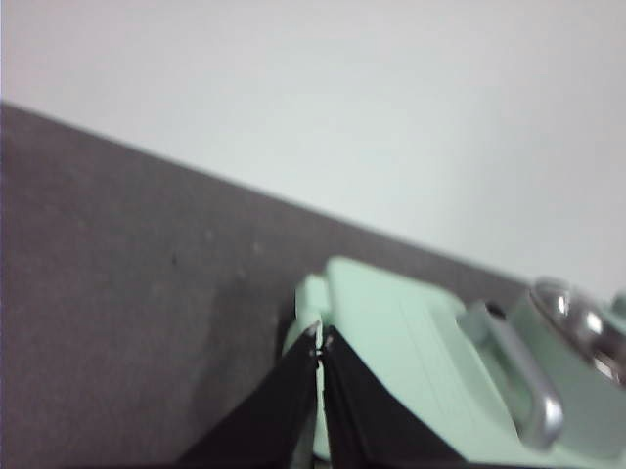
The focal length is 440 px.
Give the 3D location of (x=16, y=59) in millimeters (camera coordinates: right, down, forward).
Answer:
(-430, -249, 627)

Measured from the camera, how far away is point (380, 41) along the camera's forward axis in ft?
2.200

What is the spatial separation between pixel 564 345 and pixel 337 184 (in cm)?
47.1

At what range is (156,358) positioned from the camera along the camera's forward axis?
371mm

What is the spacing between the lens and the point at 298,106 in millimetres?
705

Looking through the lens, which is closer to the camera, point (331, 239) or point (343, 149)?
point (331, 239)

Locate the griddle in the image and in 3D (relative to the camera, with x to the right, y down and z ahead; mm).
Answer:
[410,342], at (77, 92, 379)

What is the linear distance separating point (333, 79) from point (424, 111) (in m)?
0.160

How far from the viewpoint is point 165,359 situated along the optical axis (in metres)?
0.374

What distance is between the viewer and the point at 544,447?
0.316 meters

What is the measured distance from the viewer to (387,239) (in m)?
0.771

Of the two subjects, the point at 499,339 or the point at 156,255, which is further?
the point at 156,255

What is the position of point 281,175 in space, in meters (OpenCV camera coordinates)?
(-0.067, -0.102, 0.759)

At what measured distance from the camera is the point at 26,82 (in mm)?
645

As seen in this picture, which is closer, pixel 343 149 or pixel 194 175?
pixel 194 175

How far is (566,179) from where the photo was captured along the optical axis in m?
0.804

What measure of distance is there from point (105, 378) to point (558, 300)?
1.440ft

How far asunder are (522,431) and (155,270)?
14.36 inches
